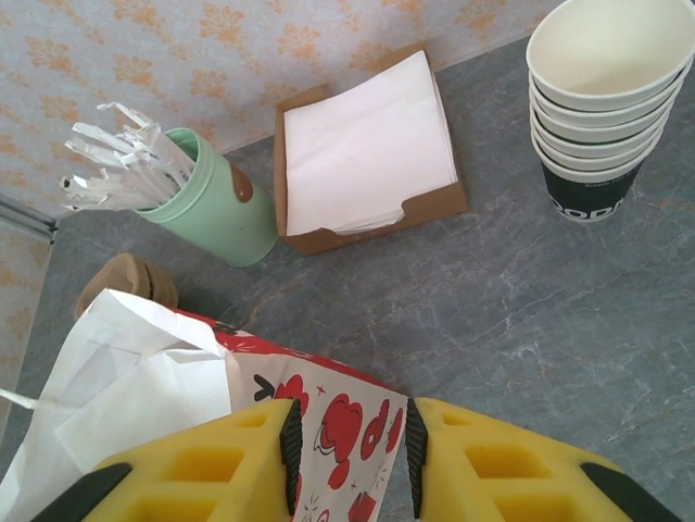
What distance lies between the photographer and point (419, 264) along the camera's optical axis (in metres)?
0.457

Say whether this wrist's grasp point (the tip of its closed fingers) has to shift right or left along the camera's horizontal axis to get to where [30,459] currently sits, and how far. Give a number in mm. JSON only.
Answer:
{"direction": "left", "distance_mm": 170}

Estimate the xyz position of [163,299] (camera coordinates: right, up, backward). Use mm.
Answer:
(-223, -50, -501)

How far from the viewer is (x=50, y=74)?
0.549m

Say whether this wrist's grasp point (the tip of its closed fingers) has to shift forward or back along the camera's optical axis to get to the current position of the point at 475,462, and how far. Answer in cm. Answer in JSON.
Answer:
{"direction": "back", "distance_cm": 2.4}

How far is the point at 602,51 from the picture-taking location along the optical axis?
0.826ft

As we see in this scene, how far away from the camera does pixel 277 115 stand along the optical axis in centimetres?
56.0

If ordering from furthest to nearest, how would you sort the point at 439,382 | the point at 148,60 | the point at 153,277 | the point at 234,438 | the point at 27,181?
the point at 27,181 > the point at 148,60 > the point at 153,277 > the point at 439,382 > the point at 234,438

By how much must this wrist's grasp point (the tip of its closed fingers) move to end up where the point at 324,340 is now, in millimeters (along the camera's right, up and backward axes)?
(-31, -57, -376)

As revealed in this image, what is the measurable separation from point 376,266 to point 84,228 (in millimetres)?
577

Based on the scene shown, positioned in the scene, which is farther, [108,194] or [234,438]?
[108,194]

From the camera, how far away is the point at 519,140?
1.523 ft

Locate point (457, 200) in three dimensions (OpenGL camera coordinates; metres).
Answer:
(0.109, 0.059, -0.439)

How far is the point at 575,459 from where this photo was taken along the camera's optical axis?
0.208 ft

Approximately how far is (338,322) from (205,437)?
0.402 m

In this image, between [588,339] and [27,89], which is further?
[27,89]

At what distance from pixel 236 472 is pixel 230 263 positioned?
1.687 ft

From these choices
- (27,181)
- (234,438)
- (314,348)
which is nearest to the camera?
(234,438)

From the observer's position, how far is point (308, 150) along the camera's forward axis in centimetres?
53.1

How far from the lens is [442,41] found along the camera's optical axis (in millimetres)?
544

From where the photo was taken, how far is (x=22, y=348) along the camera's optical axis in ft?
2.297

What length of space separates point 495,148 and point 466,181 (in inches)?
1.95

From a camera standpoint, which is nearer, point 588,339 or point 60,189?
point 588,339

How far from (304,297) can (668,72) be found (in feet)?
1.263

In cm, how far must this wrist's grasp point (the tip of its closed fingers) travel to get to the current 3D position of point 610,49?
27.1

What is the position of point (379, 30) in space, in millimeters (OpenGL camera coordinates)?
(34, 282, -525)

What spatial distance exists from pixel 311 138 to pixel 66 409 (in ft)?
1.310
